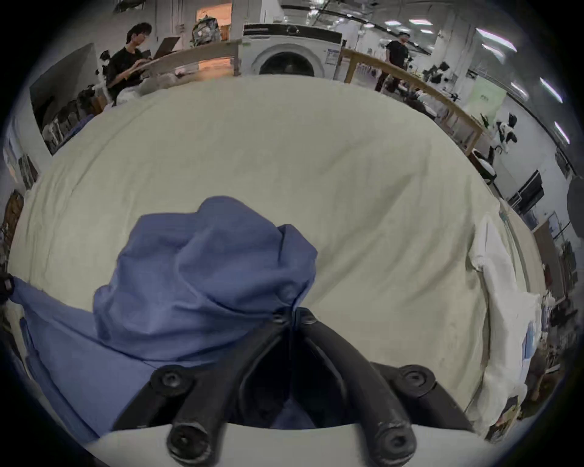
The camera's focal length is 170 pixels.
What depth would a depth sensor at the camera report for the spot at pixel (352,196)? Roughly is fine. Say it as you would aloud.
One hundred sixty-one millimetres
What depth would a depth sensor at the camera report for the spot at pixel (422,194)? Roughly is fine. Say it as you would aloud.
One hundred eighty millimetres
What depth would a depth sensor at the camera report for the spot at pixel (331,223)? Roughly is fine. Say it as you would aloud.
One hundred forty-four millimetres
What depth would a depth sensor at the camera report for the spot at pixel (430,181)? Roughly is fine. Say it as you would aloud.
Two hundred millimetres
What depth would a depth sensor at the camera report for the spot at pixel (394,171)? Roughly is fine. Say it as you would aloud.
One hundred ninety-three millimetres
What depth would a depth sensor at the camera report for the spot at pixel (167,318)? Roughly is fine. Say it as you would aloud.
One hundred three millimetres
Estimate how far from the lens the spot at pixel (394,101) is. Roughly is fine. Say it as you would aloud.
Four hundred sixty-four millimetres
